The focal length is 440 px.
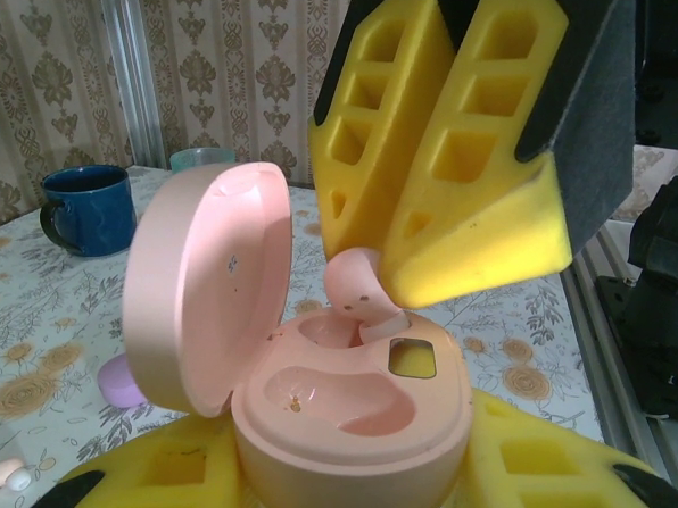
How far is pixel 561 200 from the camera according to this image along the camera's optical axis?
0.077 metres

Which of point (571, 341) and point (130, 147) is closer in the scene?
point (571, 341)

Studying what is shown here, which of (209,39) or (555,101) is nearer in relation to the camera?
(555,101)

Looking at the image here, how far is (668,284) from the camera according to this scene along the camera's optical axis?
0.372 meters

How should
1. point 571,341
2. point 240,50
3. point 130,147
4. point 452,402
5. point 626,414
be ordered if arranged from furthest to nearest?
point 130,147 > point 240,50 > point 571,341 > point 626,414 > point 452,402

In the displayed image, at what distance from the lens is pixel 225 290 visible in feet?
0.255

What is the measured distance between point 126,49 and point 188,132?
0.160 m

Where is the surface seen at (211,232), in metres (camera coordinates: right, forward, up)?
(-0.021, 0.073, 0.004)

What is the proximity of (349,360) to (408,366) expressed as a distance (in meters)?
0.011

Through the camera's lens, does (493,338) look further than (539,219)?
Yes

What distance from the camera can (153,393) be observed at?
6.0 cm

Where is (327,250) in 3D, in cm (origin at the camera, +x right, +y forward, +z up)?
(-0.3, 9.8, 0.1)

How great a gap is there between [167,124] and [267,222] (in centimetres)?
81.2

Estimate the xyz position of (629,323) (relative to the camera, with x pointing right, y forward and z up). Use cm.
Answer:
(27.3, 40.6, -6.5)

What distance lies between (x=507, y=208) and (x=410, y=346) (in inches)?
1.24

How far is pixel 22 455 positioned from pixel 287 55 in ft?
2.007

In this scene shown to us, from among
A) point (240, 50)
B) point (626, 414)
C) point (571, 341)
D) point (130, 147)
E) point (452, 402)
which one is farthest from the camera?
point (130, 147)

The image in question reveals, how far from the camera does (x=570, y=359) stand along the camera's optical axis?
0.391 meters

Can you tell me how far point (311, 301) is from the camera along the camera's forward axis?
0.458 meters

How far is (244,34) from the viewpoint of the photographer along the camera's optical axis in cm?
69.9

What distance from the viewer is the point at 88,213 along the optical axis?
0.488 meters

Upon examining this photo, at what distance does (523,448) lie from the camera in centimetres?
6.7

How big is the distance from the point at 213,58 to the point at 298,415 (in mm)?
778
